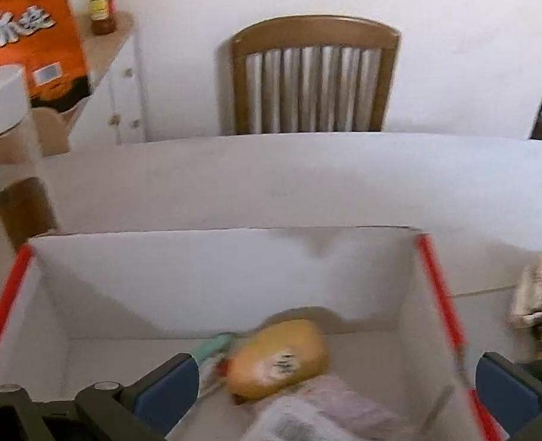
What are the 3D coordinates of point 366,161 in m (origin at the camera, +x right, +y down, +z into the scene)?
(0.119, -0.075, 0.548)

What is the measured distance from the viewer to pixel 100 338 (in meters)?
0.338

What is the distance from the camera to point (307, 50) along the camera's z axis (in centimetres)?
110.0

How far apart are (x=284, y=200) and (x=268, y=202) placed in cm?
1.7

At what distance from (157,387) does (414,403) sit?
0.771 ft

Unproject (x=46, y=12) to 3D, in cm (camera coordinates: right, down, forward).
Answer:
(-29.8, -26.8, 47.8)

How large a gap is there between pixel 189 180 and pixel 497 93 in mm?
1152

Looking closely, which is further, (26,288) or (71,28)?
(71,28)

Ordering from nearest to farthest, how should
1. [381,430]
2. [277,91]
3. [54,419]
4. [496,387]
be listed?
1. [54,419]
2. [496,387]
3. [381,430]
4. [277,91]

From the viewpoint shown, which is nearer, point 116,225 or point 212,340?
point 212,340

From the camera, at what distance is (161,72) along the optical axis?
1.130 meters

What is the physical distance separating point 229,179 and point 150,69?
2.478 feet

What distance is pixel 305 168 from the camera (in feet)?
1.750

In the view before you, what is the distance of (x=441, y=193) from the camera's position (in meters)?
0.502

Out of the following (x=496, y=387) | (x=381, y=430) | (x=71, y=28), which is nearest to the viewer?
(x=496, y=387)

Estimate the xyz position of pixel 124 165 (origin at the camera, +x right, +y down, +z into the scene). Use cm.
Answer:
(-18.8, -7.0, 54.4)

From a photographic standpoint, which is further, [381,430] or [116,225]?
[116,225]

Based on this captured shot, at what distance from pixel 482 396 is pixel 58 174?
55.4cm

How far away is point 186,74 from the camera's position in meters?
1.143

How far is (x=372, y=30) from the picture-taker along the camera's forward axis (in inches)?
40.84

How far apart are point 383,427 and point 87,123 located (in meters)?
0.651

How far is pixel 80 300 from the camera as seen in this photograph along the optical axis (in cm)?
31.0

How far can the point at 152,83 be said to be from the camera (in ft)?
3.763
